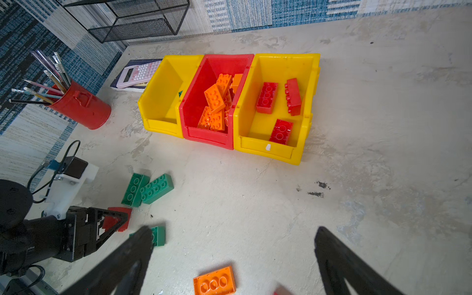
Query: Which horizontal and vertical shift centers the end effector on the orange lego located at (215, 283)? Use a full sentence.
Result: To point right at the orange lego located at (215, 283), I need to shift 1.0 inches to the left and 8.2 inches down.
Query: From the wrist cam's point of view, where is the yellow bin located at (272, 68) relative to the gripper's aim, horizontally and vertically? Use a full sentence.
Result: Getting the TCP in line with the yellow bin located at (272, 68) takes 3.3 inches to the right and 2.6 inches up.
Query: what sideways move puts the gripper in line with the green brick located at (159, 186)? Use a full sentence.
Result: Compared with the fingertips, the green brick located at (159, 186) sits off to the side by 5.9 inches to the left.
Query: How far in front of the end effector tip, along its axis, is the yellow bin located at (272, 68)? Use a full sentence.
Result: The yellow bin located at (272, 68) lies ahead of the gripper tips, along the gripper axis, by 11.8 inches.
Query: Give the along-axis distance from the fingertip plane to the orange lego located at (215, 283). Use a full sentence.
Result: Along the gripper's pointing direction, the orange lego located at (215, 283) lies ahead of the fingertips by 3.1 inches.
